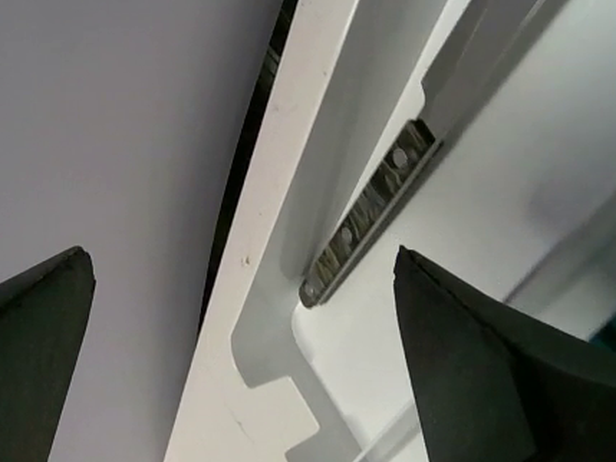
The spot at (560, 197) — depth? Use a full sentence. The spot at (560, 197) appears at a camera distance of 0.15 metres.
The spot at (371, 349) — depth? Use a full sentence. The spot at (371, 349) appears at a camera distance of 0.24 metres.
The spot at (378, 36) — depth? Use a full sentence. The spot at (378, 36) appears at a camera distance of 0.16 metres.
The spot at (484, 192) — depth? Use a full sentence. The spot at (484, 192) appears at a camera distance of 0.17 metres.
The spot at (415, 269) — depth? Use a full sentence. The spot at (415, 269) appears at a camera distance of 0.14 metres.
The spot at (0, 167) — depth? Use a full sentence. The spot at (0, 167) appears at a camera distance of 0.22 metres.
